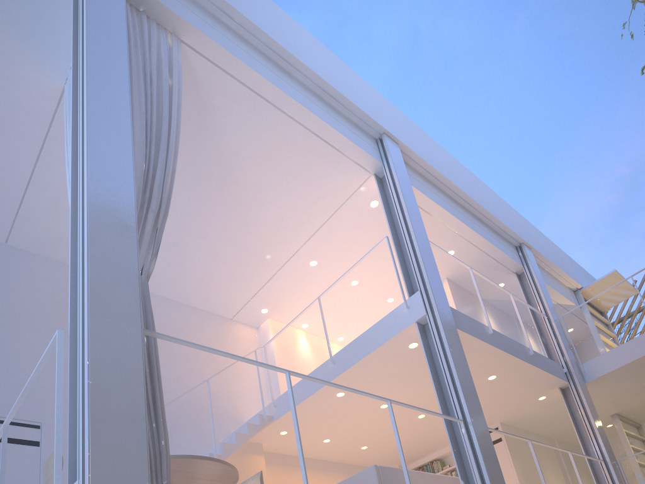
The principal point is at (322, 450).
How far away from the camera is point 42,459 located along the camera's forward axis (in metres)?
3.03

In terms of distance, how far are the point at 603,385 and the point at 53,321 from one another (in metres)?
4.20

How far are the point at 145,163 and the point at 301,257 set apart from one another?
6.92ft

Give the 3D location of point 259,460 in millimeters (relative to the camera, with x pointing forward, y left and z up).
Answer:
(4129, 499, -84)

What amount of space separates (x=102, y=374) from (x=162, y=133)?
1311 millimetres

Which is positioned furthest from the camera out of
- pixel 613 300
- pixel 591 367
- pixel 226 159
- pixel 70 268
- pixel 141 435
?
pixel 613 300

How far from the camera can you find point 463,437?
2643 millimetres

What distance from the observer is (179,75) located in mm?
2380

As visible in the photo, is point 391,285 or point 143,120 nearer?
point 143,120

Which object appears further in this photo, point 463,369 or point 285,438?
point 285,438

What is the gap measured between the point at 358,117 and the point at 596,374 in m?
2.62

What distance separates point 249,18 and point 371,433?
9.25ft

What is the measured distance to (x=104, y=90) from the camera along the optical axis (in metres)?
1.77

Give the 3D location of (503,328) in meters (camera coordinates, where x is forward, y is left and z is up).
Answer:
(4.98, -1.74, 1.18)

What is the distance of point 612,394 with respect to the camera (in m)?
4.52

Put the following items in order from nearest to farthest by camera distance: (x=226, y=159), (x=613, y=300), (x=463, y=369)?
(x=463, y=369) < (x=226, y=159) < (x=613, y=300)

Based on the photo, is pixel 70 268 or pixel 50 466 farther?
pixel 50 466

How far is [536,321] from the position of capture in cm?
447

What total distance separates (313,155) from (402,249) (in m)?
0.79

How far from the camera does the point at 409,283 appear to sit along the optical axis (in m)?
3.10

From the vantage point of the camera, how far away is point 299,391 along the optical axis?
3690mm

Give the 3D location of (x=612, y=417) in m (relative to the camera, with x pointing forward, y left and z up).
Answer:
(5.01, -2.80, 0.32)

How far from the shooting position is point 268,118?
116 inches
